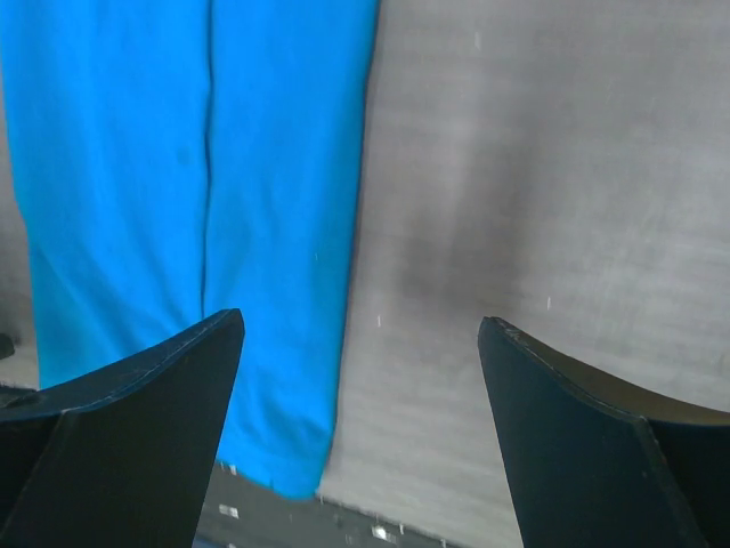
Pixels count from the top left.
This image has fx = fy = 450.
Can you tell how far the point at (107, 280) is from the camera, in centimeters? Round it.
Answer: I'd say 25 centimeters.
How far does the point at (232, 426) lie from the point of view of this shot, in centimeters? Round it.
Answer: Its depth is about 24 centimeters.
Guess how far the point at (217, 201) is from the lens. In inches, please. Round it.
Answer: Looks like 9 inches.
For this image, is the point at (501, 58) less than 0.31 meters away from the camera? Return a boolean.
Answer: True
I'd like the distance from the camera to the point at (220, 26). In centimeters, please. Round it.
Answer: Maybe 20 centimeters.
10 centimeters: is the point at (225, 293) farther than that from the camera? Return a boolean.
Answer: True
